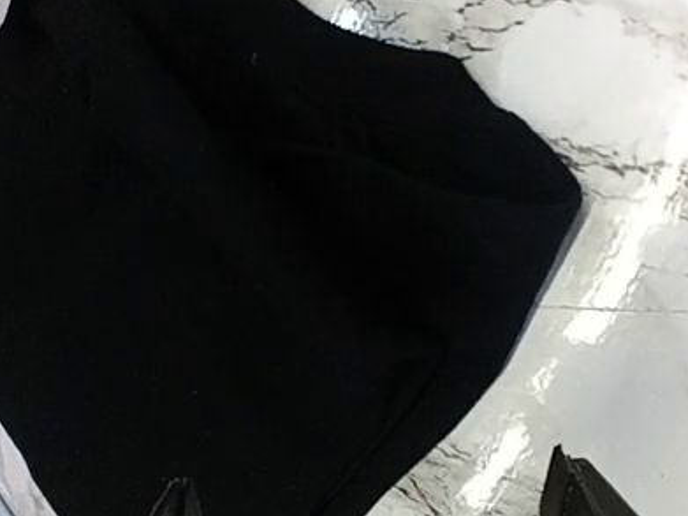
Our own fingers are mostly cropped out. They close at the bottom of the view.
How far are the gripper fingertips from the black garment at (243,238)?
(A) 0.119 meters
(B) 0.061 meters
(A)
